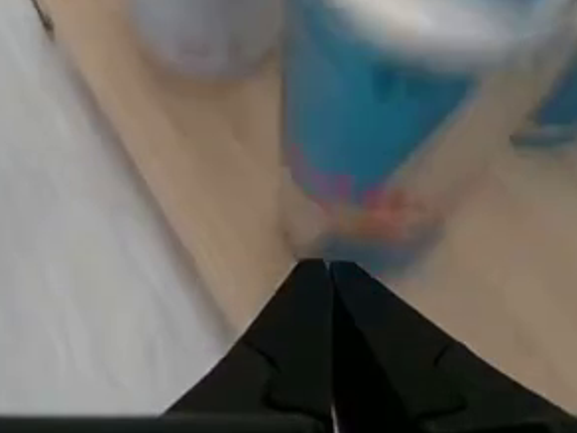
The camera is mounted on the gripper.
Point (173, 195) — depth? A rough figure will do.
23 centimetres.
am i right that point (175, 36) is further from camera than point (129, 292)
Yes or no?
No.
What's the camera depth reading for point (115, 36)? A rough figure will do.
25 centimetres.
Range to point (123, 36)? A rough figure will do.
25 centimetres.
distance from camera to point (280, 66)? A rough figure will do.
25 centimetres.
Camera-to-point (181, 66) range? A rough figure will do.
23 centimetres.
